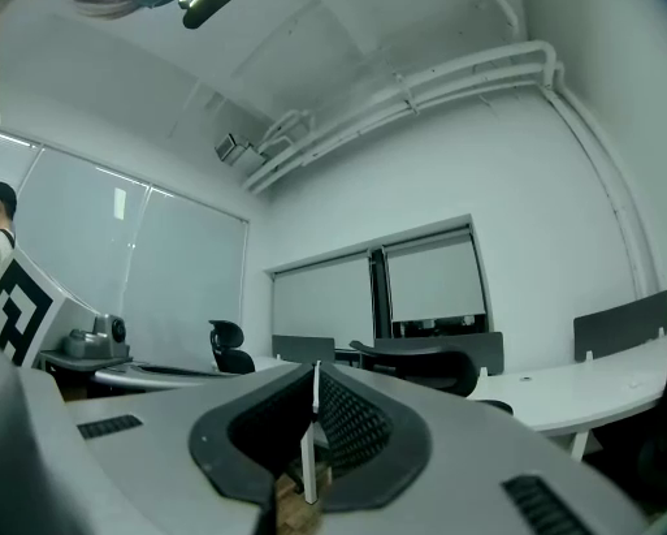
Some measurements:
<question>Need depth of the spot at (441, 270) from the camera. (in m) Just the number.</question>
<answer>1.37</answer>
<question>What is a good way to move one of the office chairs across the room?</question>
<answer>Push it gently by the backrest</answer>
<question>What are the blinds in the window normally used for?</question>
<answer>Blocking out light</answer>
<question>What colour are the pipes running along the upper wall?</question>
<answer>The pipes are white.</answer>
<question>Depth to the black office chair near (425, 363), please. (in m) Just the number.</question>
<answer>0.38</answer>
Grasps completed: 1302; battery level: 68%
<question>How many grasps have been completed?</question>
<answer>1302 grasps</answer>
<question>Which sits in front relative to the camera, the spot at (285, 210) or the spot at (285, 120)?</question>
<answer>spot at (285, 120)</answer>
